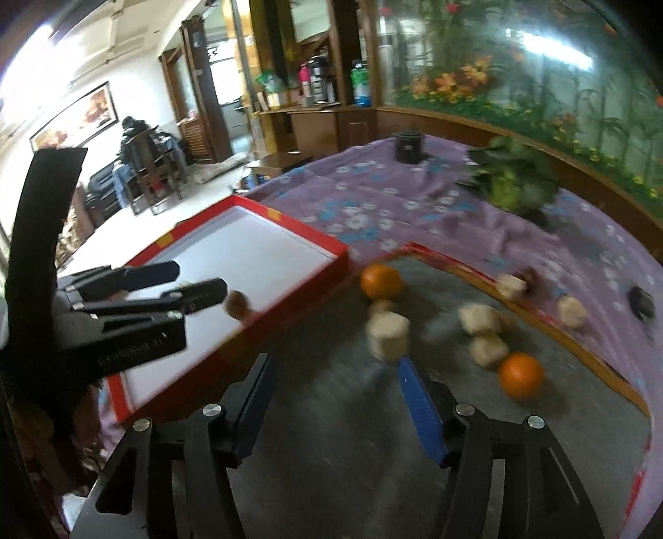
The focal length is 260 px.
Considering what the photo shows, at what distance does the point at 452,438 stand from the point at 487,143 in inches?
51.09

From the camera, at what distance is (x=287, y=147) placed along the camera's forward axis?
6.286ft

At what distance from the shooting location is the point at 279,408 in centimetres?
16.7

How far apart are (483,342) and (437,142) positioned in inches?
22.72

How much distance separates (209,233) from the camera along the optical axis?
342mm

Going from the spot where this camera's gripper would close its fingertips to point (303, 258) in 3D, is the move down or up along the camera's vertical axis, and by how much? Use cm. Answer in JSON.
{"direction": "up", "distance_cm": 7.6}

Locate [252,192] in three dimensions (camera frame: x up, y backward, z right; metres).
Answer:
(0.178, -0.403, -0.143)

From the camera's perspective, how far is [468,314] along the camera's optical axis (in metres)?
0.18

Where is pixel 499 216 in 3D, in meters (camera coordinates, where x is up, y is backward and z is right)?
(0.111, -0.294, 0.233)

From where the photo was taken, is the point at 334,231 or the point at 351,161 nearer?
the point at 334,231

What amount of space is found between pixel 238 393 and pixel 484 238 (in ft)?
1.01

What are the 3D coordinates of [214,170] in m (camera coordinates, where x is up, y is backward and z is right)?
(1.606, -2.747, -1.535)

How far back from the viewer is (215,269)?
279 millimetres

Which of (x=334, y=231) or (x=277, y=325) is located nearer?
(x=277, y=325)

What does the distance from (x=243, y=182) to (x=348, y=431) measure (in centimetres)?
226.4

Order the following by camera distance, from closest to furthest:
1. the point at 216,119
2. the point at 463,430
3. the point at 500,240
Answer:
the point at 463,430, the point at 500,240, the point at 216,119

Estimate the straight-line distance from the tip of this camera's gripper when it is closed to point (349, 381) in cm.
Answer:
5.7

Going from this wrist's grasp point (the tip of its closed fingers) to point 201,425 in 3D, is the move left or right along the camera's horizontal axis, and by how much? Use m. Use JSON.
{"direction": "left", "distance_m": 0.040}

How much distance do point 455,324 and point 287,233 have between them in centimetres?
22.1

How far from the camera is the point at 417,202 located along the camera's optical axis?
340mm

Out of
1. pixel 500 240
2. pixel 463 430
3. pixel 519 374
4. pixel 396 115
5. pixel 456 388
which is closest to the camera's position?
pixel 463 430

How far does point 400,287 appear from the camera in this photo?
0.21 m

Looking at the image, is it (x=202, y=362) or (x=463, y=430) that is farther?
(x=202, y=362)

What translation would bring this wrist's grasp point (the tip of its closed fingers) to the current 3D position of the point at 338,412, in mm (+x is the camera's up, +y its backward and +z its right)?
(-44, -34, 2)

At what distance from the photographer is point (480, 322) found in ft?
0.55

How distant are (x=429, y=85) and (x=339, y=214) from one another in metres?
1.21

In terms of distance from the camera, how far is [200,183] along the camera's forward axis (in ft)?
8.68
